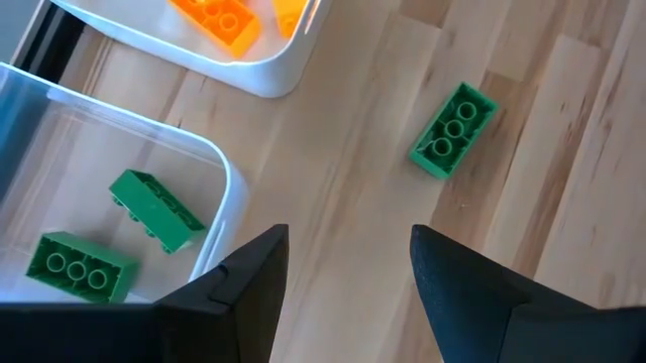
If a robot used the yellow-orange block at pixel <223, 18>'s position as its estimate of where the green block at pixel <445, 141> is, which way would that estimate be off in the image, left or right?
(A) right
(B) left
(B) left

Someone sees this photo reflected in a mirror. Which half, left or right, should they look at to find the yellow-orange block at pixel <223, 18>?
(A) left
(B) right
(B) right

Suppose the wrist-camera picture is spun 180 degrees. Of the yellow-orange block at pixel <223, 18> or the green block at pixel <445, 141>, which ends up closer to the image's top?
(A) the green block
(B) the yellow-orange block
(A) the green block

